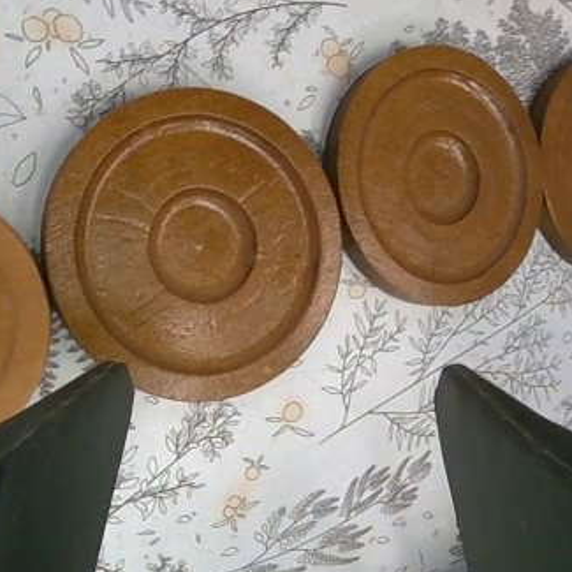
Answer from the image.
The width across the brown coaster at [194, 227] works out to 11 cm.
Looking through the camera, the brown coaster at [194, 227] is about 24 cm away.
